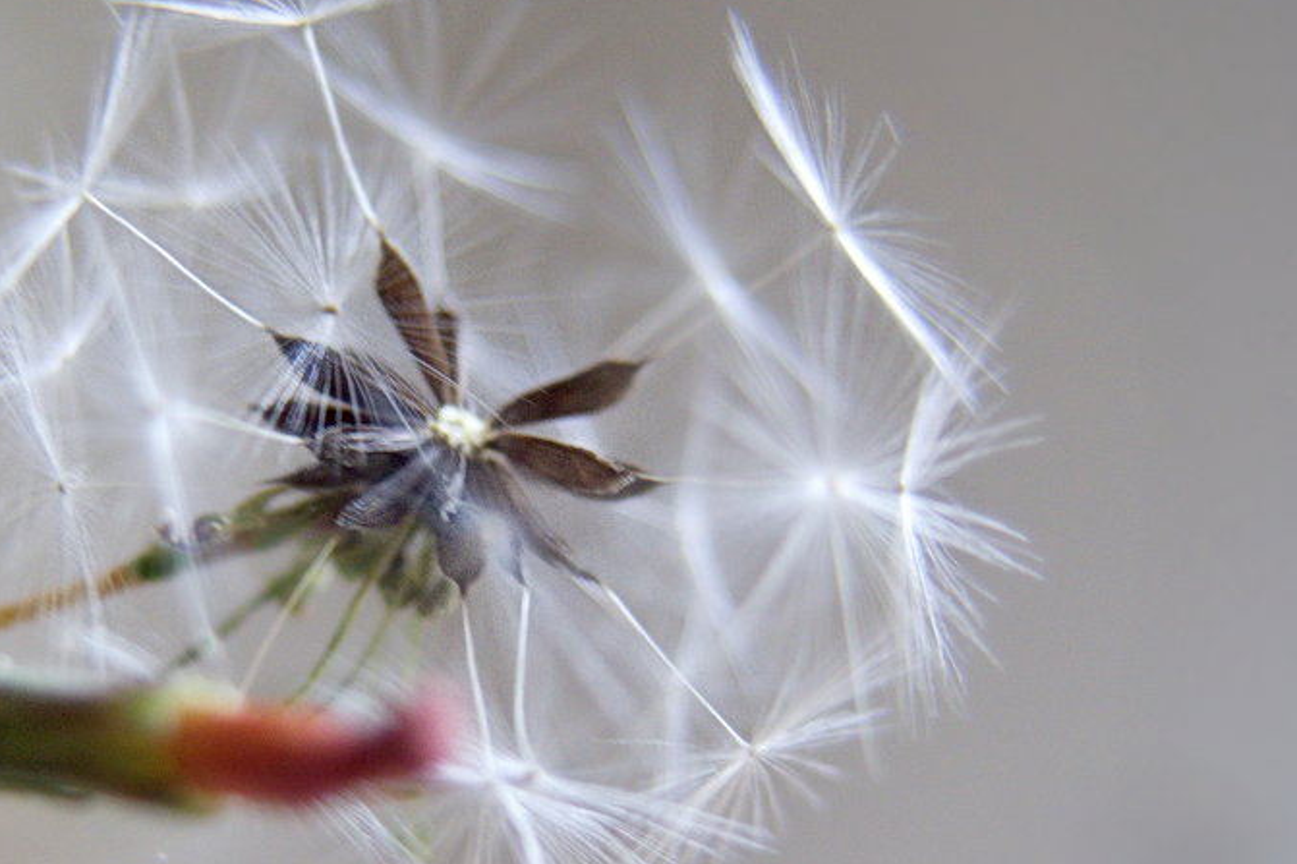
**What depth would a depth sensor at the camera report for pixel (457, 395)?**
about 0.049m

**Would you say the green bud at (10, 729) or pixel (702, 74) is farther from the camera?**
pixel (702, 74)

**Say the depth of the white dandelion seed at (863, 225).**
about 0.056m

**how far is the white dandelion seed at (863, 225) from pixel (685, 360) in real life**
about 0.006m

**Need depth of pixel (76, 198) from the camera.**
about 0.056m

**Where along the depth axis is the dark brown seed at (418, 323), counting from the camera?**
about 0.050m

